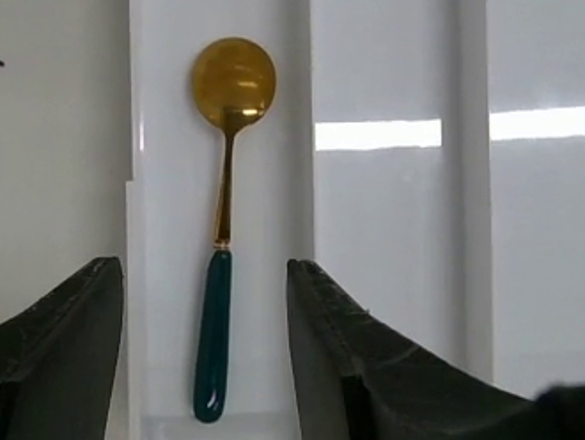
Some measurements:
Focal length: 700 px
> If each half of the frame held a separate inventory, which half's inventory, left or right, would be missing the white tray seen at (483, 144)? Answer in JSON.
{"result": "left"}
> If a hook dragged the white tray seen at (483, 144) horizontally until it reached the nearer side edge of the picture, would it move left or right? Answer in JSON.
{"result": "right"}
